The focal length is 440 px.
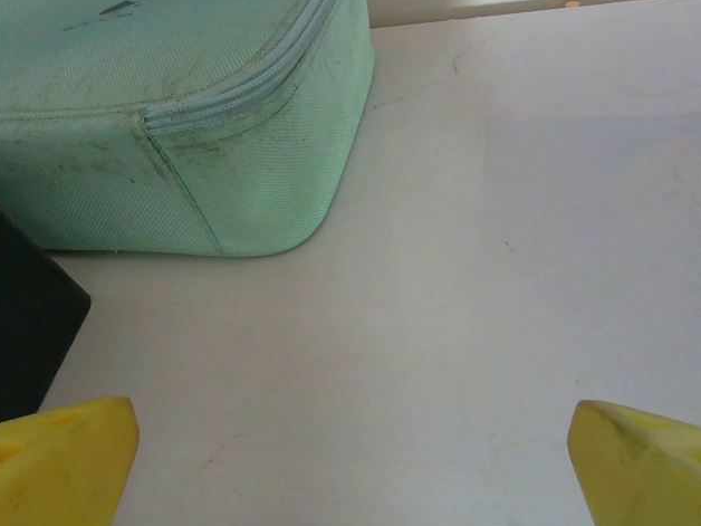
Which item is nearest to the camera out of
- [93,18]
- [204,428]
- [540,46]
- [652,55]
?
[204,428]

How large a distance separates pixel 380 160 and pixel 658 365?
0.574ft

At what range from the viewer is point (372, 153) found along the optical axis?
273mm

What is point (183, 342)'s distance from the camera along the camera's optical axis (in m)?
0.21

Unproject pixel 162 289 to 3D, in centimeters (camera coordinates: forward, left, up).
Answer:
(22.9, 9.9, -1.4)

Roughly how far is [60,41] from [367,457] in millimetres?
259

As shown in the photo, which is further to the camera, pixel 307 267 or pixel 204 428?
pixel 307 267

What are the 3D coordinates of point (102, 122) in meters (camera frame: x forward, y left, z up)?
(0.175, 0.100, 0.057)

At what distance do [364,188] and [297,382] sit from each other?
0.397 feet

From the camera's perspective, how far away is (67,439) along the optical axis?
7.3cm

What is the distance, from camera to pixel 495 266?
0.672 ft

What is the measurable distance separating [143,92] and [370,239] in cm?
12.2

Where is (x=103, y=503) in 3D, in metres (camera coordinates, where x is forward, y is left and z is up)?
(0.083, 0.048, -0.046)

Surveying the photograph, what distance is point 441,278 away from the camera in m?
0.21

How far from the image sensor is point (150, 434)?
0.587ft

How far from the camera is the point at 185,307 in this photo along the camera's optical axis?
0.22 metres

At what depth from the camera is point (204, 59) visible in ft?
0.60

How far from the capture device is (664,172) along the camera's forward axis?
0.23 m

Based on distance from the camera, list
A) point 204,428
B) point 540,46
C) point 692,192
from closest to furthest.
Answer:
point 204,428 → point 692,192 → point 540,46

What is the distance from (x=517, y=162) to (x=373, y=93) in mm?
123

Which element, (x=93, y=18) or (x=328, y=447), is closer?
(x=328, y=447)

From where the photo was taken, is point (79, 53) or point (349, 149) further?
point (349, 149)

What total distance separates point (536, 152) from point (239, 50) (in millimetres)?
170
